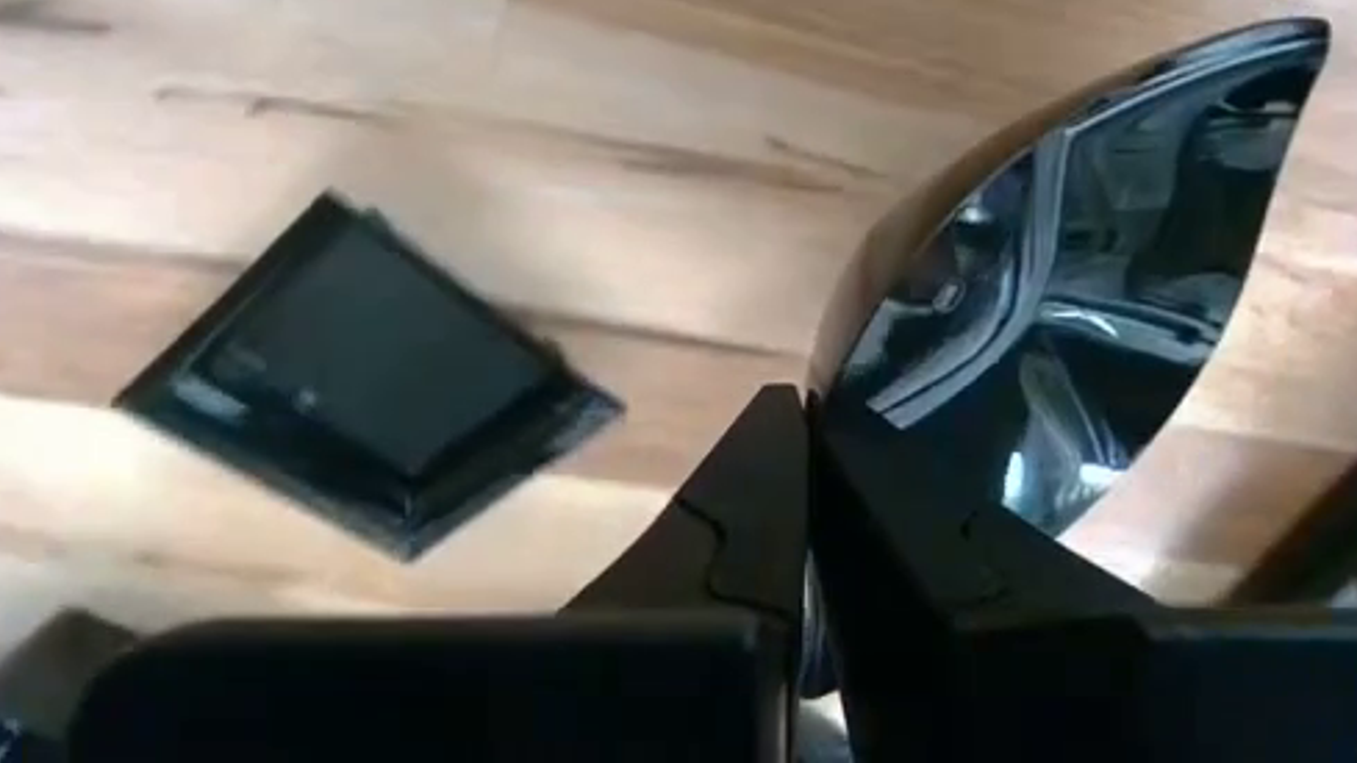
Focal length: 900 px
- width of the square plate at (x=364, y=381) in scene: 0.065 meters
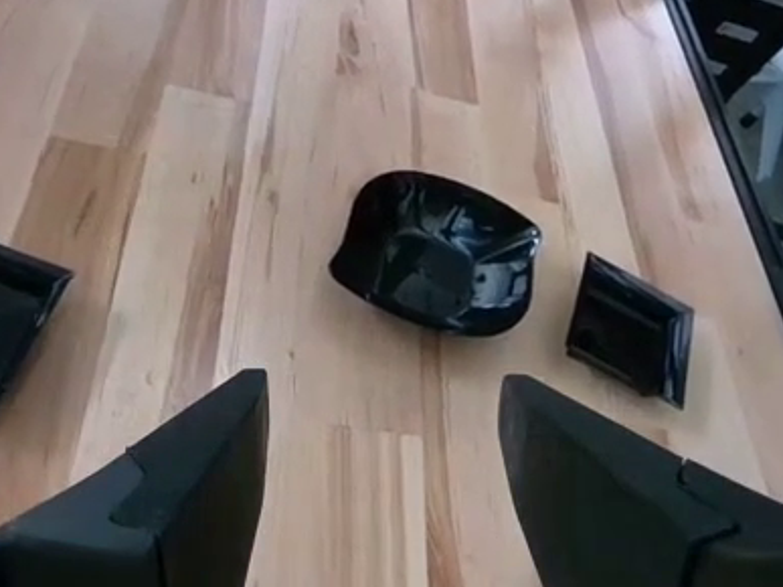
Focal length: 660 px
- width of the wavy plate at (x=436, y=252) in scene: 0.088 meters
